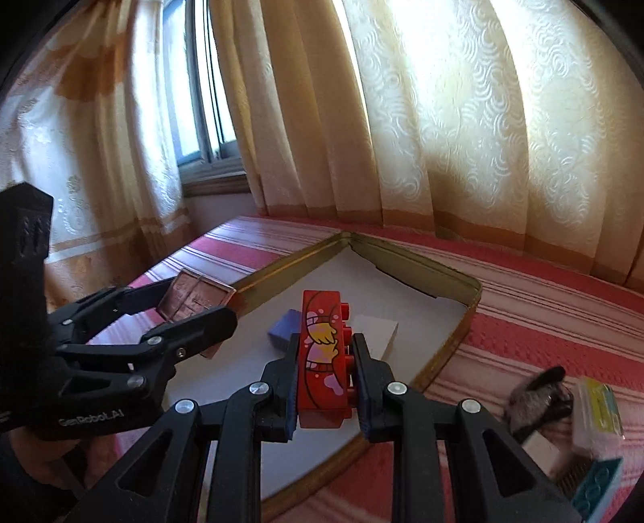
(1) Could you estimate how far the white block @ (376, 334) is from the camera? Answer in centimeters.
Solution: 19.7
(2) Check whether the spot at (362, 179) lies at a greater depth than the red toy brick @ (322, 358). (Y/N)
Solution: Y
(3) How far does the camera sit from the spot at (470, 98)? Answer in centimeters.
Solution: 22.8
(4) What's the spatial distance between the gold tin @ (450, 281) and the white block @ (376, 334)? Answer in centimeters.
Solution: 10.4
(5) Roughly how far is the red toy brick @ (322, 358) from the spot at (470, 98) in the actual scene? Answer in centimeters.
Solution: 36.8
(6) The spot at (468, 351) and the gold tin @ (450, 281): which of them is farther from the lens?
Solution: gold tin @ (450, 281)
